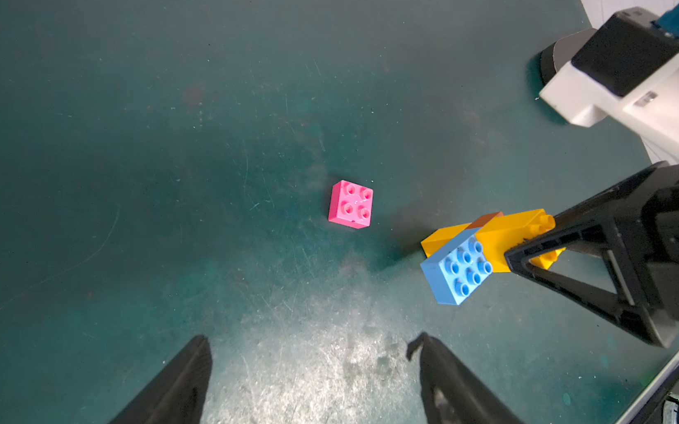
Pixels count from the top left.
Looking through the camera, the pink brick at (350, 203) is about 9 in away.
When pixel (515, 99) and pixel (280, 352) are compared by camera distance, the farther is pixel (515, 99).
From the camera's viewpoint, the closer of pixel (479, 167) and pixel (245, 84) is pixel (245, 84).
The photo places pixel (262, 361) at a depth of 8 in.
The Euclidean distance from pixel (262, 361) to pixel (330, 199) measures 5 in.
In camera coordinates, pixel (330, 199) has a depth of 10 in.
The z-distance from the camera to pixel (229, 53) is 9 in.
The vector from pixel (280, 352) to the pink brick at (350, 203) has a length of 5 in.
